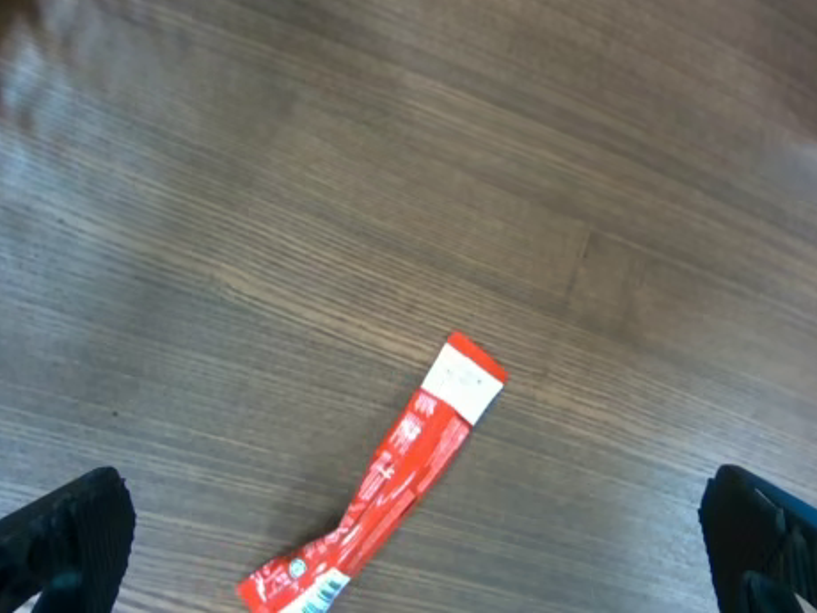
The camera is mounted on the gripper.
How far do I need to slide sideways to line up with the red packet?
The horizontal offset in the image from the tool tip to the red packet is 5.1 centimeters to the left.
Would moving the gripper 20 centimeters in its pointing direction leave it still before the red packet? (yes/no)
No
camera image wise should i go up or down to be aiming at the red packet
The gripper, to aim squarely at the red packet, must move in the image down.
